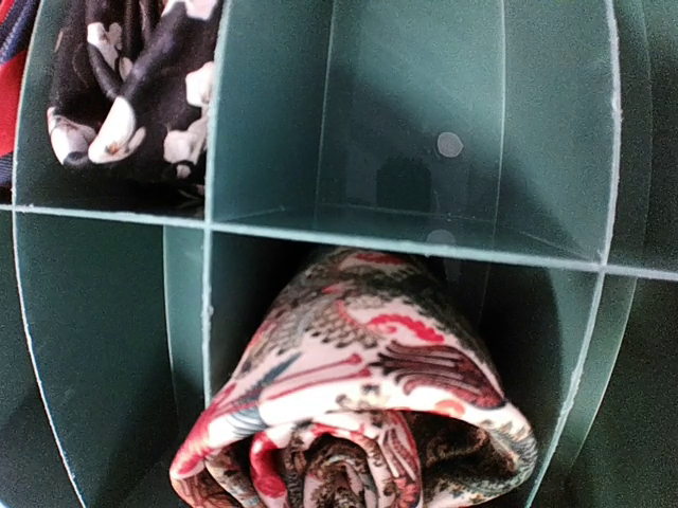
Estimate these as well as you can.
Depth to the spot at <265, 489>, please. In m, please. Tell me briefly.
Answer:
The camera is separated from the spot at <265, 489> by 0.072 m.
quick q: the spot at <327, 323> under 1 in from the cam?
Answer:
Nope
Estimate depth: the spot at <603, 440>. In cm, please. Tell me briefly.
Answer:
The spot at <603, 440> lies at roughly 11.5 cm from the camera.
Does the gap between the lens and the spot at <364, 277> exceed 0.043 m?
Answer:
Yep
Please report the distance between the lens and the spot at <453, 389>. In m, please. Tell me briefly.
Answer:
Along the camera's viewing axis, the spot at <453, 389> is 0.060 m out.
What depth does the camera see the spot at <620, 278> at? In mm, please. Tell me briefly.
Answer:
In camera coordinates, the spot at <620, 278> has a depth of 105 mm.
